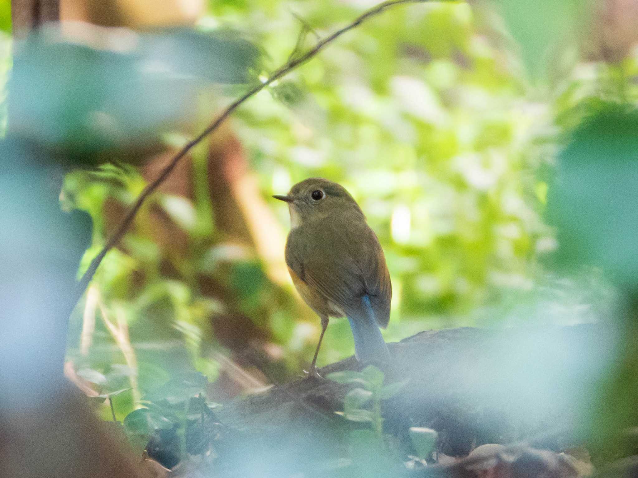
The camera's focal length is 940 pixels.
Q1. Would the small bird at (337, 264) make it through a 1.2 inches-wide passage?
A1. No.

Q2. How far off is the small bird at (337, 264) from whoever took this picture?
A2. Approximately 23.2 inches.

